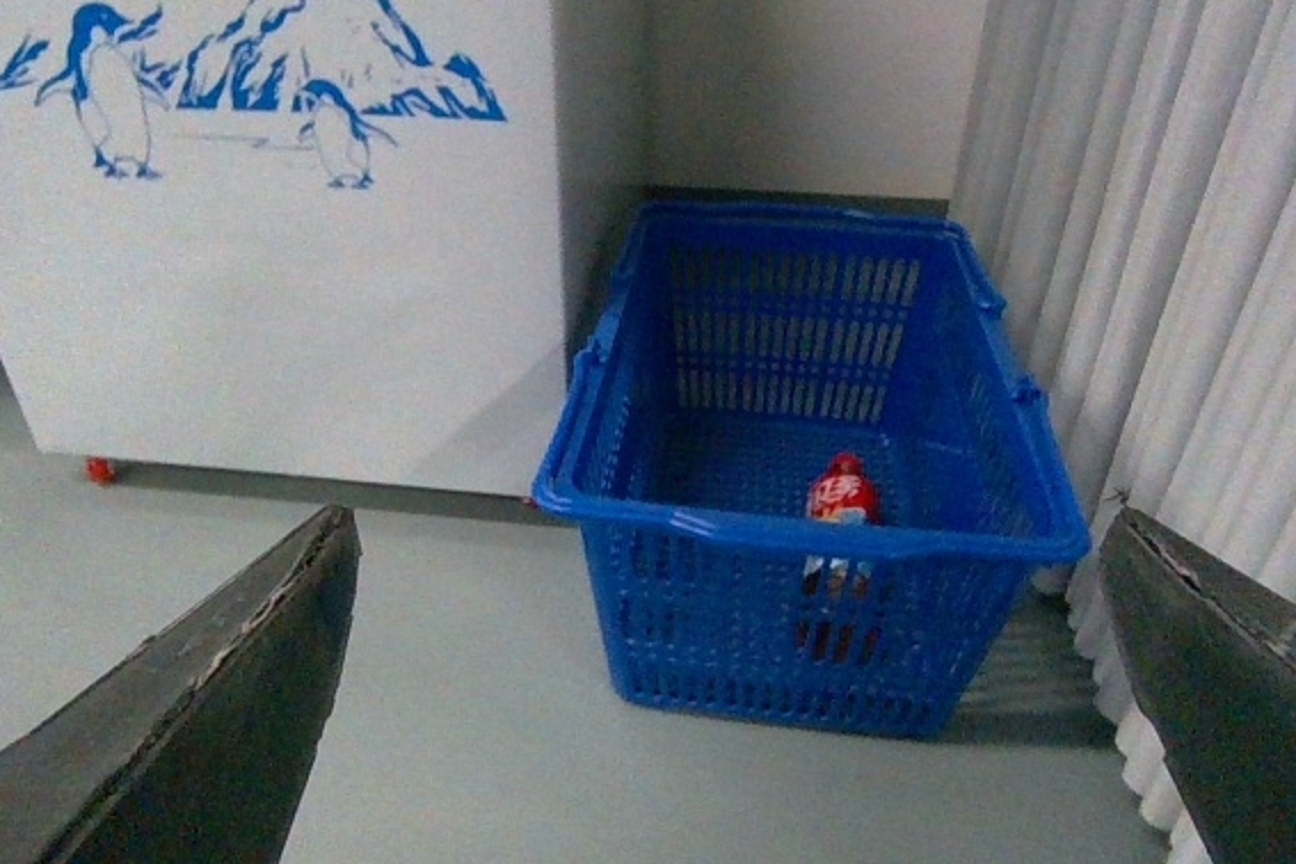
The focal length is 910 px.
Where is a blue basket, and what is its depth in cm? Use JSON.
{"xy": [693, 627], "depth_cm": 66.2}
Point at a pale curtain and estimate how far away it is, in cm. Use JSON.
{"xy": [1219, 190], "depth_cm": 54.0}
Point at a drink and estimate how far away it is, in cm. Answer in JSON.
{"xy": [835, 499], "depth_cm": 81.8}
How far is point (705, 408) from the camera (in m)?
1.005
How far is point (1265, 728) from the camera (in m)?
0.078
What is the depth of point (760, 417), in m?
0.999
